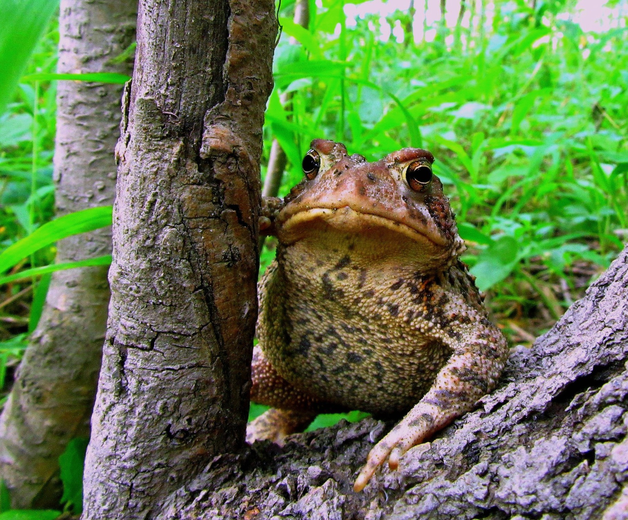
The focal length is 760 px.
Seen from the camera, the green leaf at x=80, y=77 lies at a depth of 15.6 cm.
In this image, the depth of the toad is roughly 15.7 cm.
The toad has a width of 4.6 cm.
